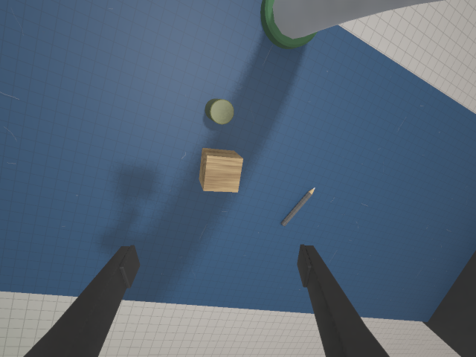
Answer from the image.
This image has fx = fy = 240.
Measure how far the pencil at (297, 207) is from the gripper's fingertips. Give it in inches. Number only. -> 14
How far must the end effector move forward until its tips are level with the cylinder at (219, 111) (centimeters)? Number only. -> 23
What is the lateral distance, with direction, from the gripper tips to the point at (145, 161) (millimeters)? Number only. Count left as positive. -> 128
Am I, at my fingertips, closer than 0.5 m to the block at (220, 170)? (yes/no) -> yes
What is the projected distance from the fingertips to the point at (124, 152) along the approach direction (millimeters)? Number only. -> 235
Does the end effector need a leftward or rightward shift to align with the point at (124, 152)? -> left
